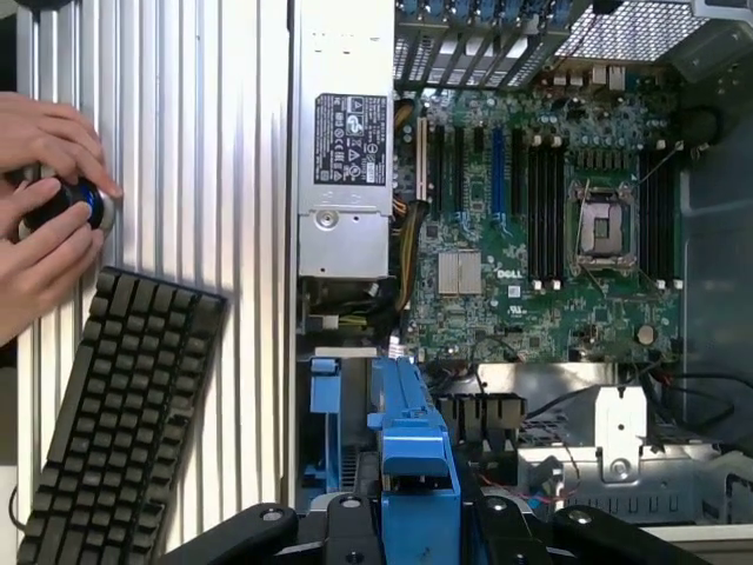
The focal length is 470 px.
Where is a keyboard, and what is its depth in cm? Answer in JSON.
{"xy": [124, 413], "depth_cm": 44.4}
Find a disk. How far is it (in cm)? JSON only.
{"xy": [413, 453], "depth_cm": 12.5}
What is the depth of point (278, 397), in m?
0.494
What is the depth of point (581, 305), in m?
0.490
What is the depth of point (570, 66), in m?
0.465
